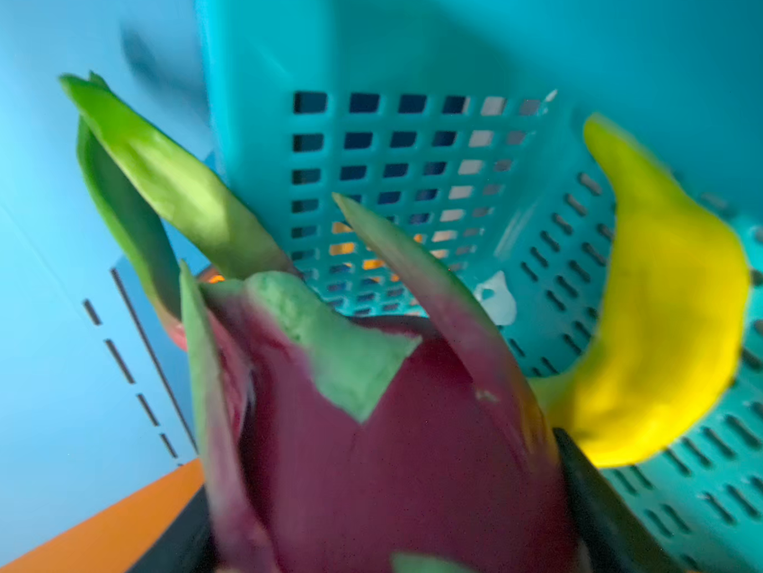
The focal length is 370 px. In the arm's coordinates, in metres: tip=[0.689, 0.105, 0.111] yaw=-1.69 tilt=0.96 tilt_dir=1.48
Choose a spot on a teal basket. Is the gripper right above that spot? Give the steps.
Teal basket: pixel (386, 105)
Going straight down, the gripper lands at: (586, 319)
Offset right in the image ≈ -0.032 m
Offset up in the image ≈ 0.072 m
Image right, in the arm's axes = (cos(yaw), sin(yaw)) = (cos(-1.69), sin(-1.69)) = (-0.119, -0.993)
Image up, in the arm's axes = (-sin(yaw), cos(yaw)) = (0.993, -0.119)
Move = offset right × image right + offset up × image up = -0.032 × (-0.119, -0.993) + 0.072 × (0.993, -0.119) = (0.075, 0.023) m
Goal = tip + move = (0.689, 0.105) + (0.075, 0.023) = (0.764, 0.128) m
Distance to move = √(0.075² + 0.023²) = 0.078 m
Lined up (within 0.02 m)? 0.078 ≥ 0.02, so no
